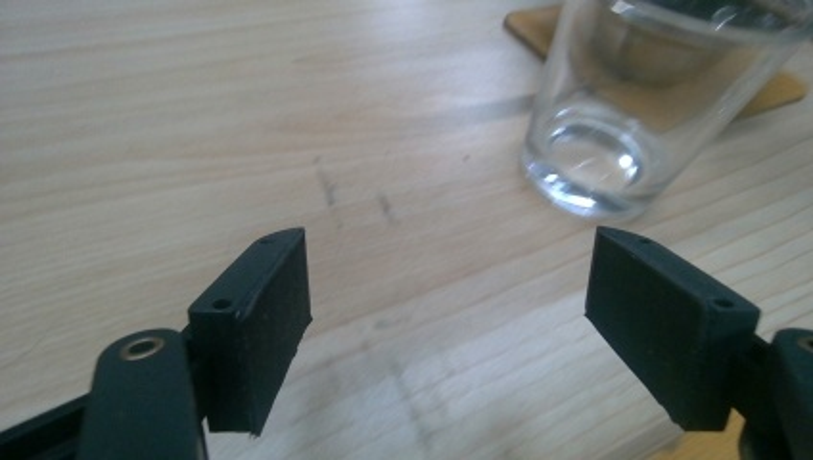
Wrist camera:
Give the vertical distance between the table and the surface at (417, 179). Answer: 0.000 m
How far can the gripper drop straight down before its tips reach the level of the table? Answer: 0.041 m
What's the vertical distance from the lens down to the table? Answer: 0.133 m
